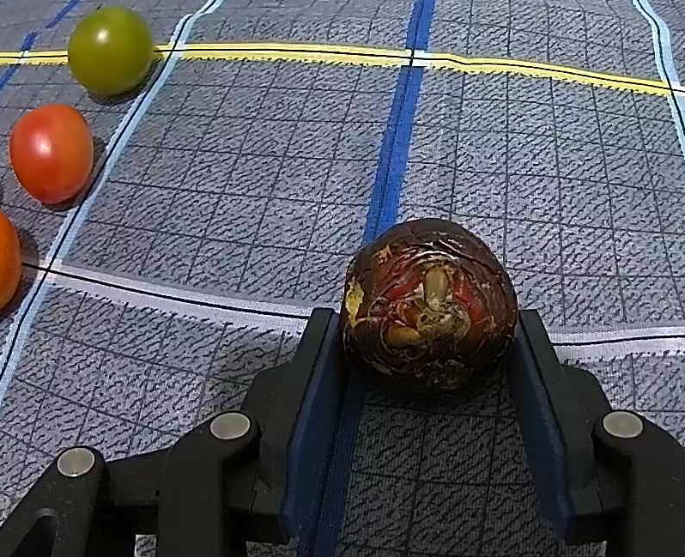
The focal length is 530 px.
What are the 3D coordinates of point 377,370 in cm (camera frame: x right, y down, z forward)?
(0.7, 2.0, 11.1)

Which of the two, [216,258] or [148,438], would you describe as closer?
[148,438]

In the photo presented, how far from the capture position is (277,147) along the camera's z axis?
0.558 feet

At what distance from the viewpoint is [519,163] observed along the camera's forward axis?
154 millimetres

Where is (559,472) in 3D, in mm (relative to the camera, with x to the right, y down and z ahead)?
(32, 31, 72)

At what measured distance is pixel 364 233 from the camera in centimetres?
14.8

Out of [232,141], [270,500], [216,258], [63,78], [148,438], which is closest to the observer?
[270,500]

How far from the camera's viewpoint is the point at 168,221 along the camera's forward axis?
0.159m

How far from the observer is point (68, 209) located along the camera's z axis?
16.8 centimetres

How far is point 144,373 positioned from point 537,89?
6.24 inches

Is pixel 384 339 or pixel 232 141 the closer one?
pixel 384 339

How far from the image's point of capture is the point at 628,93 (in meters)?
0.165

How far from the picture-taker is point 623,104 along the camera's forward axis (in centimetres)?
16.3

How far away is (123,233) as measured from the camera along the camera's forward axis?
15.9cm

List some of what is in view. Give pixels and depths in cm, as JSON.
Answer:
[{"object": "checked cloth", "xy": [599, 167], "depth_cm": 15.0}]

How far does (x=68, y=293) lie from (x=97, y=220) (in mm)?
27

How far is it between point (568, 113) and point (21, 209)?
202mm

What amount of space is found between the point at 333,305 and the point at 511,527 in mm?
71
